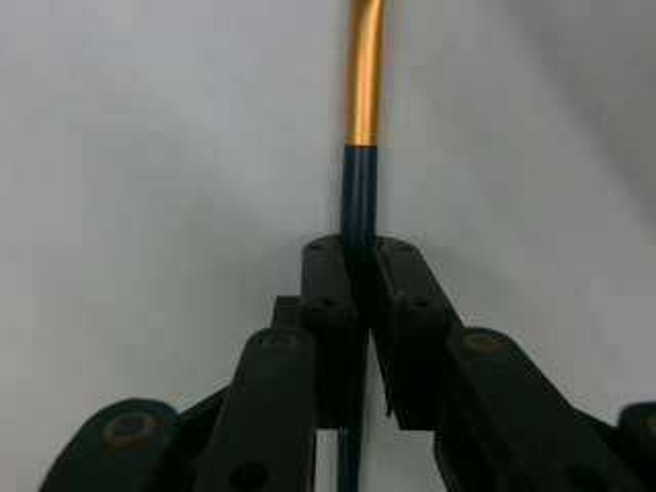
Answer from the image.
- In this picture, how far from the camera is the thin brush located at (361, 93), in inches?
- Roughly 3.8 inches.
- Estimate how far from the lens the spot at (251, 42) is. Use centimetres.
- Approximately 9.6 centimetres.
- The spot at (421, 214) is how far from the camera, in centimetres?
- 10.6 centimetres, roughly.
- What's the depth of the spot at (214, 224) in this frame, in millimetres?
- Roughly 106 millimetres.
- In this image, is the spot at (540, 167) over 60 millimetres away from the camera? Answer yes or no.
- yes
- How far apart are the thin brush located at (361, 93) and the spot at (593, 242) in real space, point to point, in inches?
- Just about 2.6 inches.
